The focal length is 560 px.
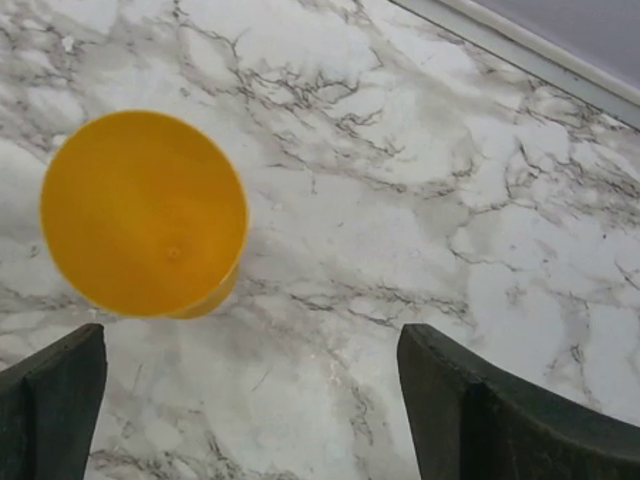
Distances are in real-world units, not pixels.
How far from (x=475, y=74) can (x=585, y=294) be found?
0.181m

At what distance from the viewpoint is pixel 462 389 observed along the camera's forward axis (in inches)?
4.06

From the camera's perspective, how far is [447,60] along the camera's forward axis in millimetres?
435

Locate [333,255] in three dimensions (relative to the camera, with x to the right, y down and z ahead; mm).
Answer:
(9, 11, 396)

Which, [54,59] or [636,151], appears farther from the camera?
[636,151]

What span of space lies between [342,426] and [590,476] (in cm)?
32.9

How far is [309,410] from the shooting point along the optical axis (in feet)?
1.232

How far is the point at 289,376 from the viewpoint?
37.7 cm

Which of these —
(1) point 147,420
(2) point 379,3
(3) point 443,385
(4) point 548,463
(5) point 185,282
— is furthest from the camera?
(2) point 379,3

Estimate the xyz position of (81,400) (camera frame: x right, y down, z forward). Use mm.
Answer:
(-55, 37, 124)

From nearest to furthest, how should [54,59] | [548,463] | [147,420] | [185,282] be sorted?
1. [548,463]
2. [185,282]
3. [147,420]
4. [54,59]

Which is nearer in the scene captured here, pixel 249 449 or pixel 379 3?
pixel 249 449

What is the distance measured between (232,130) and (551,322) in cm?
26.7

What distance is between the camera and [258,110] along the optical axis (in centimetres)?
40.6

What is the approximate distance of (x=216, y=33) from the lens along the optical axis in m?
0.411

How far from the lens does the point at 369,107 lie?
41.8 centimetres

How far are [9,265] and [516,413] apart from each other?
365 millimetres

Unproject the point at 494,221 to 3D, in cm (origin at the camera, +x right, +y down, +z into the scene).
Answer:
(12.6, -1.3, 41.8)

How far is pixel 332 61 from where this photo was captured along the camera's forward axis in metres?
0.420

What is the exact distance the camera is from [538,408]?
0.292ft

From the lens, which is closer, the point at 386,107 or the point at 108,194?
the point at 108,194

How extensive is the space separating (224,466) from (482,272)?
0.225 meters

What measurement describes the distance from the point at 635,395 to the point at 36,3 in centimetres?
51.5
